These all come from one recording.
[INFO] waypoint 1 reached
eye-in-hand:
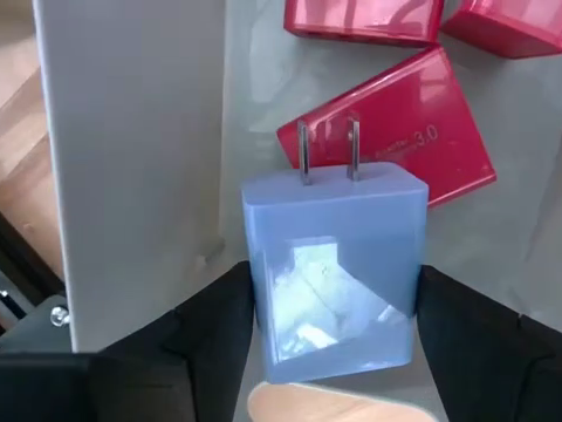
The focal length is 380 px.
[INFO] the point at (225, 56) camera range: 144 mm
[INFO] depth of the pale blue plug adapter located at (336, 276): 94 mm
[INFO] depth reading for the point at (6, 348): 186 mm
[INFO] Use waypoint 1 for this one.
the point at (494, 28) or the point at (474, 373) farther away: The point at (494, 28)
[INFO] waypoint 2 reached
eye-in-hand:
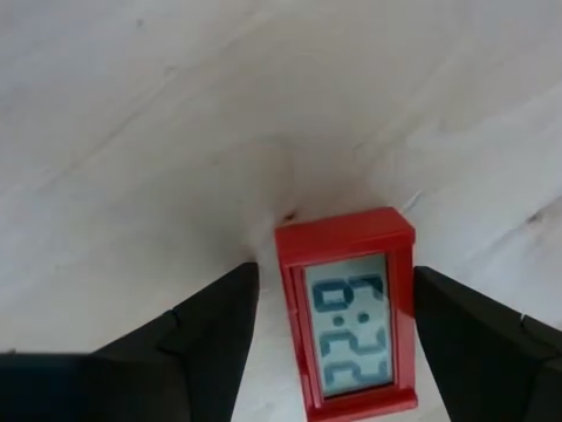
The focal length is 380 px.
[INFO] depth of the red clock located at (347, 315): 101 mm
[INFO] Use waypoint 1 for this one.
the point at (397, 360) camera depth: 103 mm
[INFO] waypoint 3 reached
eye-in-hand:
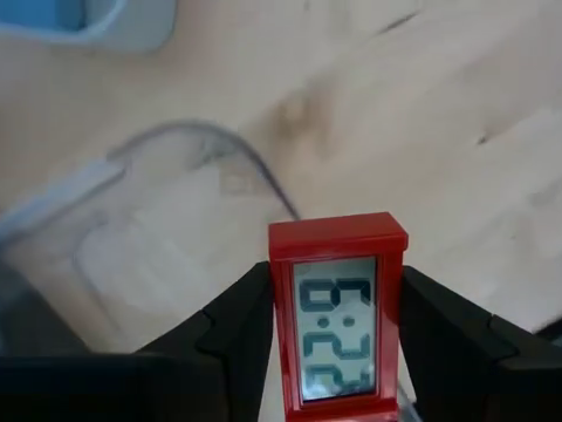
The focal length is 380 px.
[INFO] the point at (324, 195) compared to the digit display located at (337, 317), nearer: The digit display located at (337, 317)
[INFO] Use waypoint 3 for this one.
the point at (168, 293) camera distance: 258 mm
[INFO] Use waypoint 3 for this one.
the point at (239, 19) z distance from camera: 219 mm
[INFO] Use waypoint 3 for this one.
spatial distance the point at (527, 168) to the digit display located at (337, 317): 208 mm
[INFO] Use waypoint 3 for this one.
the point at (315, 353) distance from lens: 97 mm
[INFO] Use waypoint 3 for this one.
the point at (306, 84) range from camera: 226 mm
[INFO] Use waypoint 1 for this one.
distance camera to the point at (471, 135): 105 mm
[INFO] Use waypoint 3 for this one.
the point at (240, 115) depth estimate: 231 mm
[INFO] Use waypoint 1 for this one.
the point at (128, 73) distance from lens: 95 mm
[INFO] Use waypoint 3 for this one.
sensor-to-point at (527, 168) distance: 236 mm
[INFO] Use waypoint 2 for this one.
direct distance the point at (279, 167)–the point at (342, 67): 28 mm
